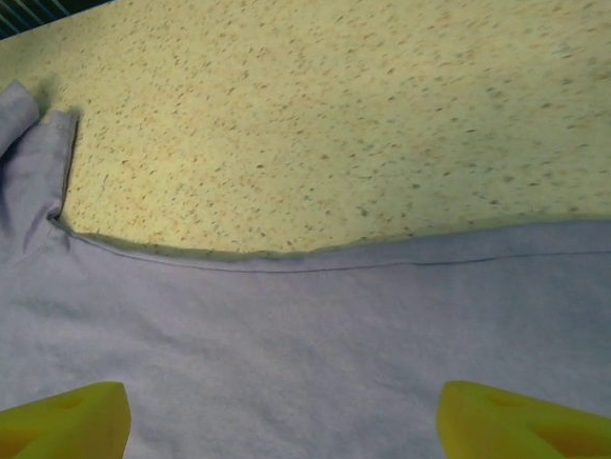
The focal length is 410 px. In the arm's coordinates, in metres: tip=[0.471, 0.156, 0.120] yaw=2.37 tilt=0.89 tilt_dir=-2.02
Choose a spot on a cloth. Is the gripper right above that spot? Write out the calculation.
Cloth: at (280, 377)
Spot straight below the gripper: (368, 404)
Error right in the image ≈ -0.042 m
Error up in the image ≈ 0.013 m
Image right, in the arm's axes = (cos(yaw), sin(yaw)) = (cos(2.37), sin(2.37)) = (-0.717, 0.697)
Image up, in the arm's axes = (-sin(yaw), cos(yaw)) = (-0.697, -0.717)
Move = error right · image right + error up · image up = -0.042 · (-0.717, 0.697) + 0.013 · (-0.697, -0.717) = (0.021, -0.039) m
Goal = tip + move = (0.471, 0.156) + (0.021, -0.039) = (0.492, 0.117) m
Distance to move = √(0.021² + (-0.039)²) = 0.044 m
Lined up (within 0.02 m)? 0.044 ≥ 0.02, so no
